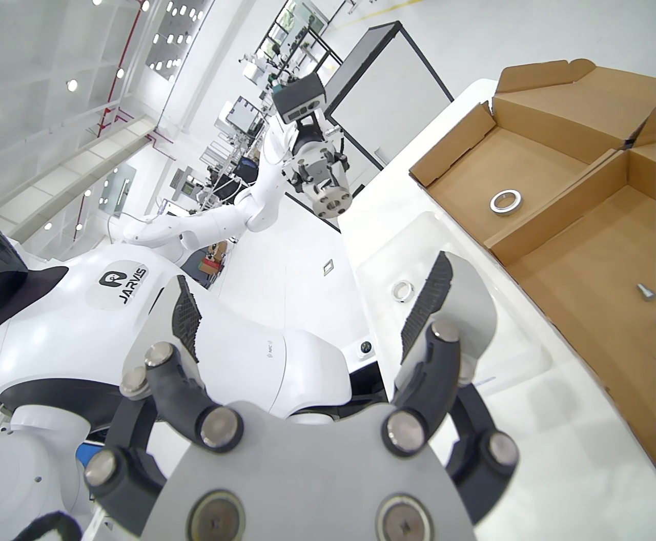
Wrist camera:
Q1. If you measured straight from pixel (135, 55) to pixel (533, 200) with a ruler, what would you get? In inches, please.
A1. 260.9 inches

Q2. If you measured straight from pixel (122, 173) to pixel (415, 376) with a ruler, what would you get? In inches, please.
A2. 282.7 inches

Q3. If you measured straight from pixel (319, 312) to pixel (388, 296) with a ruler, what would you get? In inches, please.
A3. 65.4 inches

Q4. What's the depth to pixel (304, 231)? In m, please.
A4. 3.273 metres

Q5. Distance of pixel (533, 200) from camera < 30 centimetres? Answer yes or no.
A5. no

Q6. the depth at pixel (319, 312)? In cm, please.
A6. 218.8 centimetres

